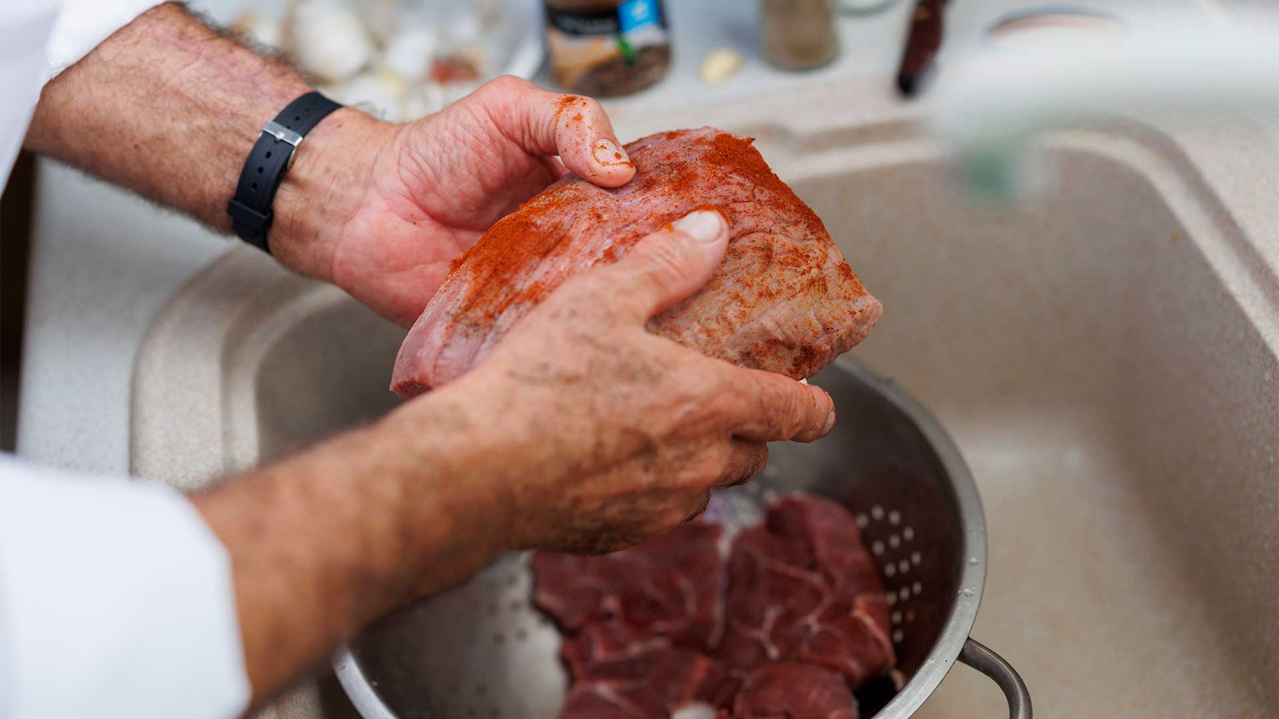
closer one? the metal colander / the paprika-rubbed meat near column 599, row 224 The paprika-rubbed meat, it seems.
Camera-to-black wristwatch range? (Unit: metres) 0.554 meters.
I want to know how far point column 1246, row 225 is from the camera. (Unit: metres) About 0.540 meters from the camera.
Estimate the real-world distance between the paprika-rubbed meat near column 599, row 224 and point column 196, row 87. (Unit: metres) approx 0.210 meters
